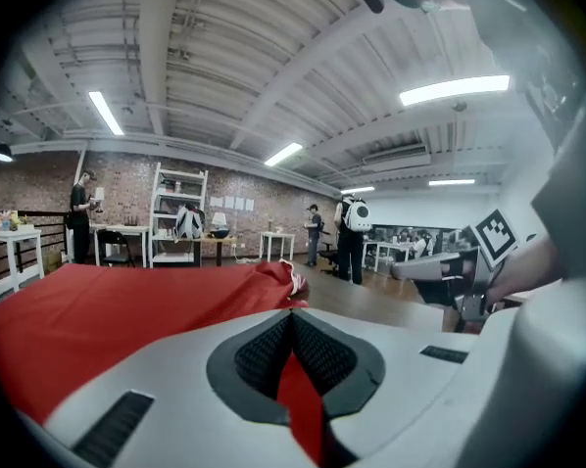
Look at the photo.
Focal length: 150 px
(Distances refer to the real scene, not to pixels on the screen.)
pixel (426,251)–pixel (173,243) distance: 6.02 m
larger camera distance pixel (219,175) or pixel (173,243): Pixel (219,175)
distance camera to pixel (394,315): 0.34 m
